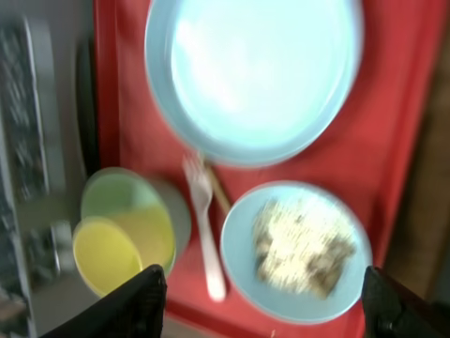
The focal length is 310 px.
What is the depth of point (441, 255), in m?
0.243
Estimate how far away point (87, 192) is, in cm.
30.0
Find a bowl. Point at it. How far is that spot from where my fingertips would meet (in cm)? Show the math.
Where the fingertips would meet: pixel (262, 280), depth: about 9.5 cm
Bowl: pixel (296, 308), depth: about 27.1 cm
Forward = object depth - fingertip depth = 27.1 - 9.5 = 17.6 cm
Right of the fingertips: about 3.0 cm
Down from the fingertips: about 9.0 cm
Total distance = sqrt(forward^2 + right^2 + down^2) = sqrt(17.6^2 + 3.0^2 + 9.0^2) = 20.0 cm
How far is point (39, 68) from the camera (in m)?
0.267
